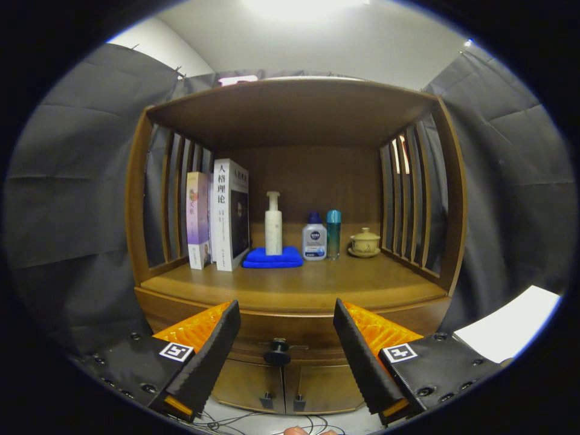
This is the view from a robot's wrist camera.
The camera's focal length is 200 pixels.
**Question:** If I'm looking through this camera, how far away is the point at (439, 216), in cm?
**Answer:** About 83.5 centimeters

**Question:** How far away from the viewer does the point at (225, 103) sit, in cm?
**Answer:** About 29.2 centimeters

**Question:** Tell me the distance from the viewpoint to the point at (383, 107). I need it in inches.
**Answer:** About 11.6 inches

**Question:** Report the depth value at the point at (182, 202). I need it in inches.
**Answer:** About 16.3 inches

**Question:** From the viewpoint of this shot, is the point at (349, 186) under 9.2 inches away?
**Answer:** Nope

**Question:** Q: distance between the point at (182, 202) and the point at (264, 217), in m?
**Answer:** About 0.247 meters

